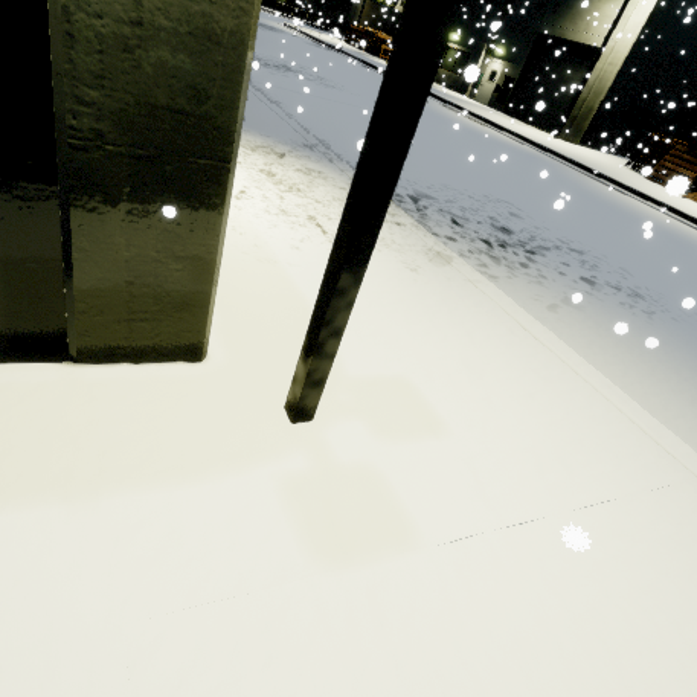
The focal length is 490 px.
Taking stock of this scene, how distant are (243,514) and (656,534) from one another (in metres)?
3.18

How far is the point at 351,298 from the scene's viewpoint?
3.10m

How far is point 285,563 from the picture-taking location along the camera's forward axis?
2622 mm

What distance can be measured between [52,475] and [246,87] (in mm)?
2462

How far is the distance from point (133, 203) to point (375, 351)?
2.58m

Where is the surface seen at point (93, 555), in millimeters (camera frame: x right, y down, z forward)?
(-1299, 1057, 2301)

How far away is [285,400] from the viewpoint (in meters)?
3.77

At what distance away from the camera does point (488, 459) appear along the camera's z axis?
3942mm

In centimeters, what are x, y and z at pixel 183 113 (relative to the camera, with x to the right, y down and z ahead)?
(-93, -129, 279)

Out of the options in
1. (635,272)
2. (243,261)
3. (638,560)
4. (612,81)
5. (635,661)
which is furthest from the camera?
(612,81)

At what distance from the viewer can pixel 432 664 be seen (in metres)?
2.41

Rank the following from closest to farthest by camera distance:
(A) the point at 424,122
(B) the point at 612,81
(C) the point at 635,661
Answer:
(C) the point at 635,661
(A) the point at 424,122
(B) the point at 612,81

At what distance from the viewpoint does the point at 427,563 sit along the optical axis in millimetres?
2920

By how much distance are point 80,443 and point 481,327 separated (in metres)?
4.57

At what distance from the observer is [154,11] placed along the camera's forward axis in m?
2.48

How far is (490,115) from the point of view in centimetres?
3036

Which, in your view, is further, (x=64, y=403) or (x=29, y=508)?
(x=64, y=403)

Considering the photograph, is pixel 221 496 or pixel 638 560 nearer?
pixel 221 496

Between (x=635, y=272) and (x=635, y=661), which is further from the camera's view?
(x=635, y=272)

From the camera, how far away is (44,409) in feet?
9.72

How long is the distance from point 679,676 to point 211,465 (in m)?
3.04

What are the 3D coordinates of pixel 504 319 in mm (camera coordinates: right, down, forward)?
(1932, -329, 6389)

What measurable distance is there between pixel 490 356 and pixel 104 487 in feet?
13.4
